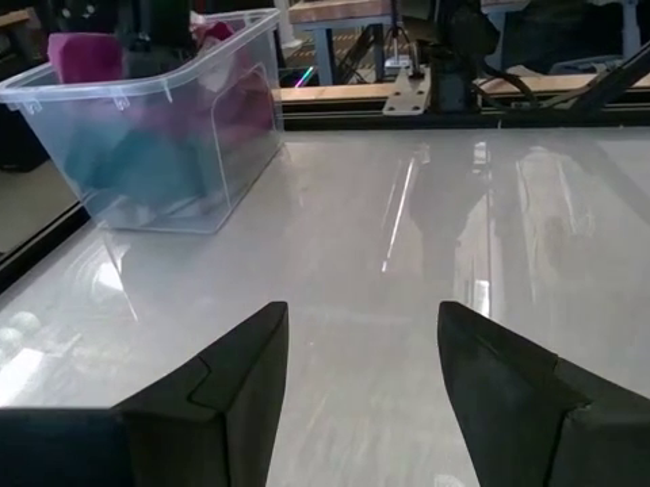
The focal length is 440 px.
Q1. How much further away from here is point (220,38) than point (203,106), in inches? Number only.
A1. 3.1

Q2. How far back from the lens is point (165,146), in inches? Number only.
A2. 14.1

Q3. farther from camera: point (546,108) than point (62,38)?
A3. yes

Q4. How much extra distance from the camera does point (320,34) have compared with point (558,383), in inches? Number only.
A4. 59.0

